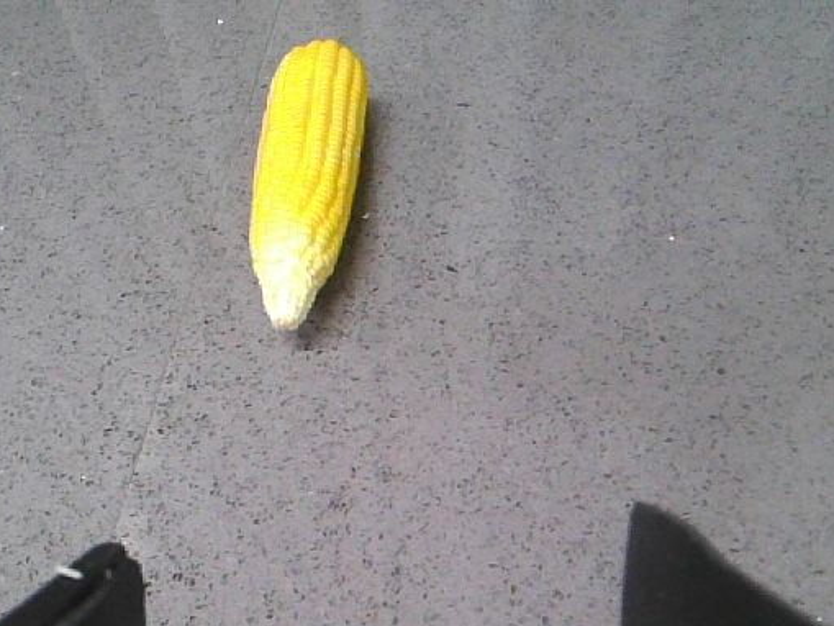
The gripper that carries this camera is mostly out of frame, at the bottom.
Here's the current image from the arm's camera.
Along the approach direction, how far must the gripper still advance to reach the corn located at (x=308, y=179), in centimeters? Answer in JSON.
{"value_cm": 27.2}

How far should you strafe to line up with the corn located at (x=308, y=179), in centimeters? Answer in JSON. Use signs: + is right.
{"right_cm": -3.4}

